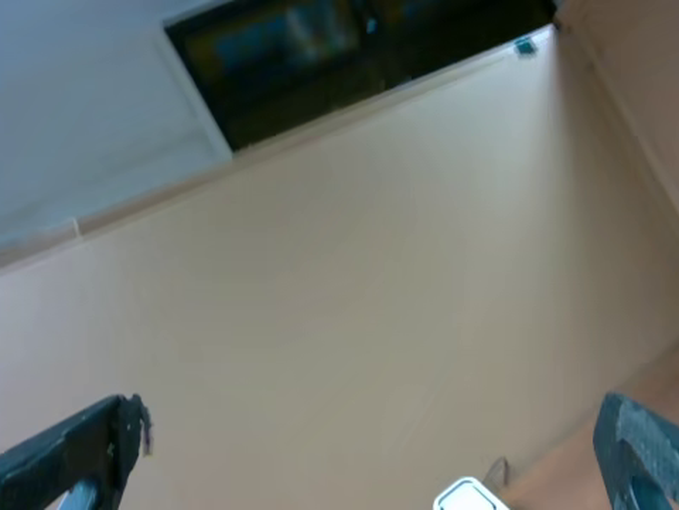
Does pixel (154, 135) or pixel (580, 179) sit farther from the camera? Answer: pixel (154, 135)
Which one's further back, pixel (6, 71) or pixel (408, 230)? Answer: pixel (6, 71)
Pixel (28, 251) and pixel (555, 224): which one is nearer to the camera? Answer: pixel (28, 251)
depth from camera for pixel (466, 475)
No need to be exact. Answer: around 83 cm
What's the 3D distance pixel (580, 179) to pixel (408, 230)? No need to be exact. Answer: around 43 cm
